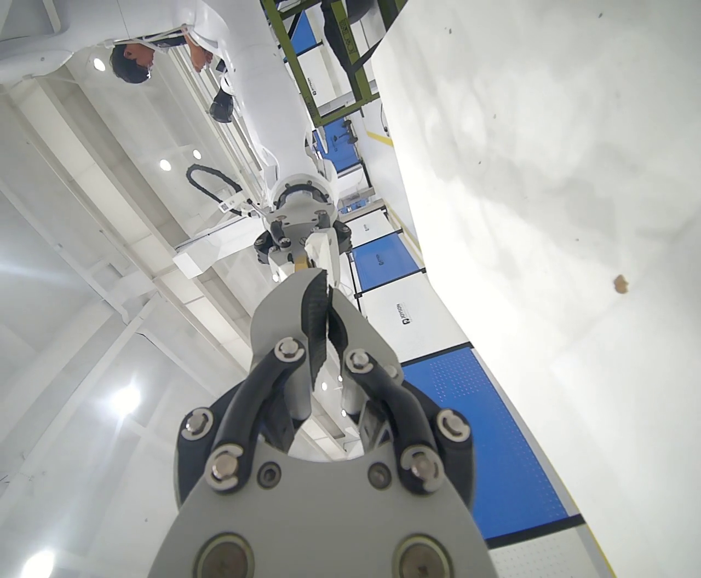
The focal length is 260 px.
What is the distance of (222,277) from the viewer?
4549 millimetres

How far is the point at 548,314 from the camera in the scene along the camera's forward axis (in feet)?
0.826

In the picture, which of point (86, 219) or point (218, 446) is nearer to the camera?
point (218, 446)

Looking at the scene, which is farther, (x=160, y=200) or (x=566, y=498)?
(x=160, y=200)

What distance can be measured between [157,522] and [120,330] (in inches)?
84.65

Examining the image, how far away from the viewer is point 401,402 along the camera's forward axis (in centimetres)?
7.5

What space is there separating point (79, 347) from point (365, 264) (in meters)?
3.769

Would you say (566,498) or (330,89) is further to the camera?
(330,89)

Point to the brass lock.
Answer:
(300,264)

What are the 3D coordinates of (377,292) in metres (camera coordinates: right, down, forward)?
(0.650, 0.006, 3.743)

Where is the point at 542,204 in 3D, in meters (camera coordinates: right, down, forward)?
(0.173, -0.072, 0.207)

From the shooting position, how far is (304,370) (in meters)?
0.087

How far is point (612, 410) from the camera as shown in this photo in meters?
0.195

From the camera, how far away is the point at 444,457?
0.217ft

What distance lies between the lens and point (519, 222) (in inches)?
9.73

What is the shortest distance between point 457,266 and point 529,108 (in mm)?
333

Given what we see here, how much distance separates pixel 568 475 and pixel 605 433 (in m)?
0.158

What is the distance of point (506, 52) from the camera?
17.7 cm
